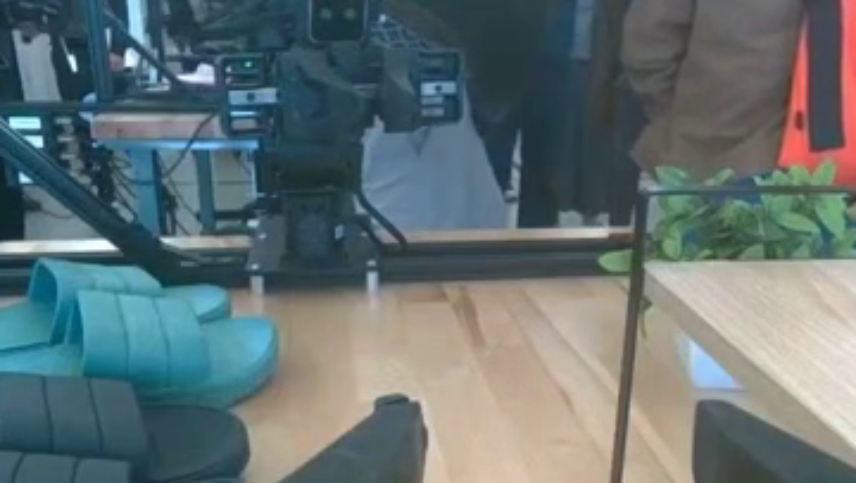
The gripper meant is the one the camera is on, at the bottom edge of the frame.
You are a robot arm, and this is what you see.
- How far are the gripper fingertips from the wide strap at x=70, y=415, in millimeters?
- It's 343mm.
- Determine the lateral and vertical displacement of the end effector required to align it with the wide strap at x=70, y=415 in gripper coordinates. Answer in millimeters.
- The gripper should go 212mm to the left and 116mm down.
